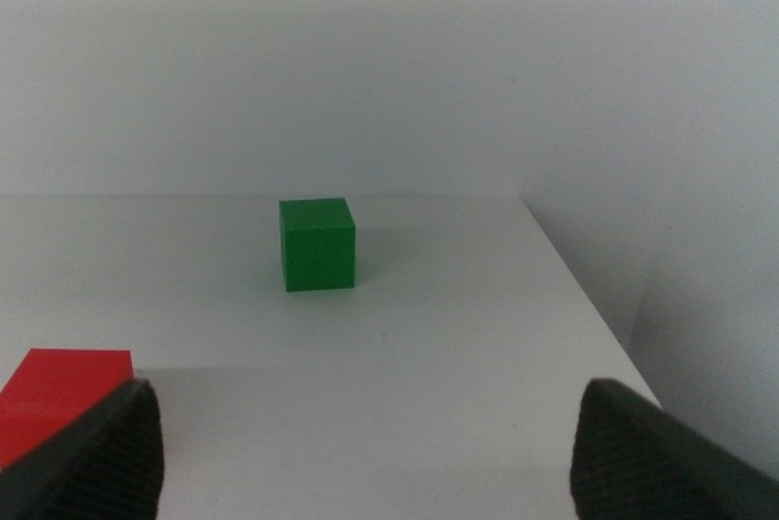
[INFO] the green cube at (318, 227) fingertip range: 13.6 inches.
